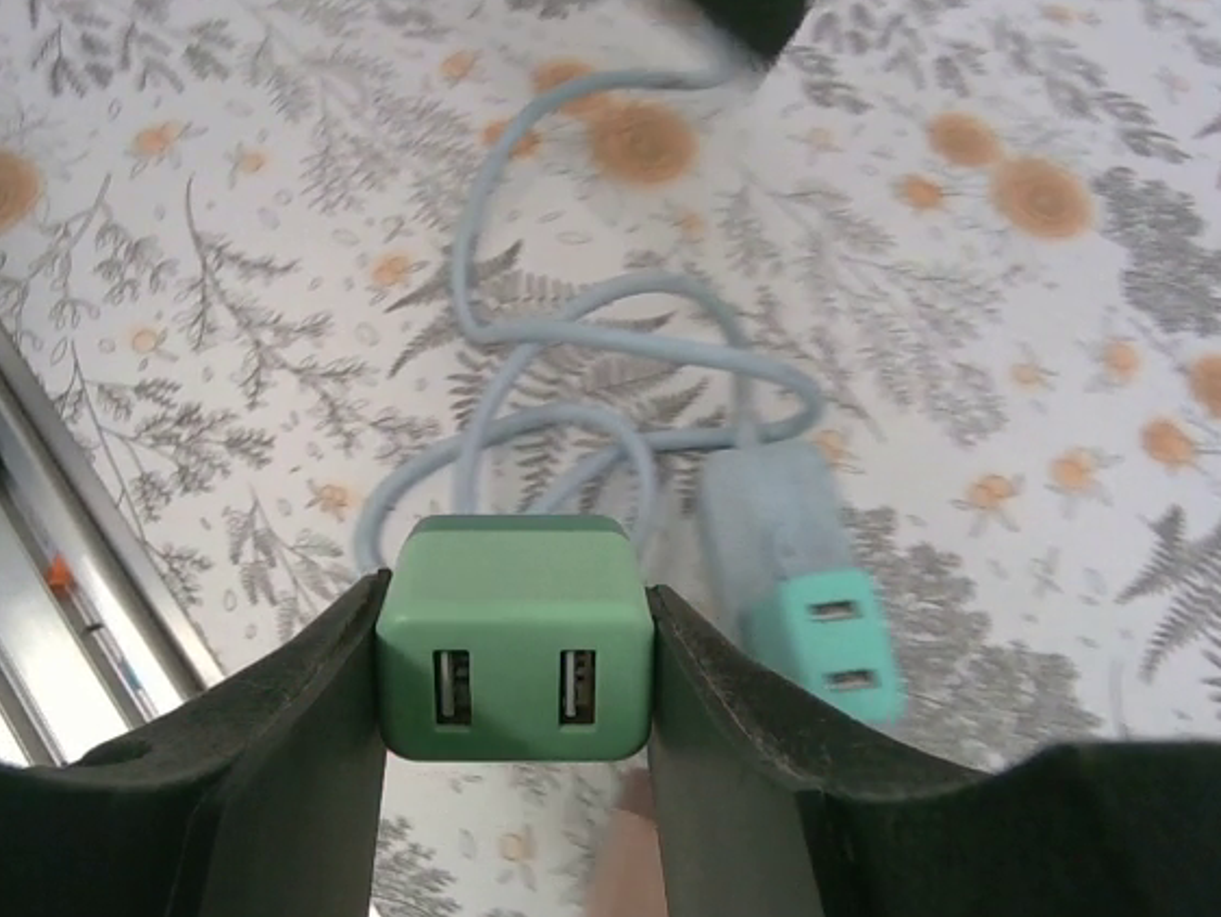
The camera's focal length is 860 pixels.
the green plug physical width (centimeters) = 4.0
the power strip z-depth (centimeters) = 28.0
larger camera distance the teal adapter or the green plug = teal adapter
dist the green plug at (x=515, y=698) to the teal adapter at (x=831, y=639) (centimeters) = 12.5
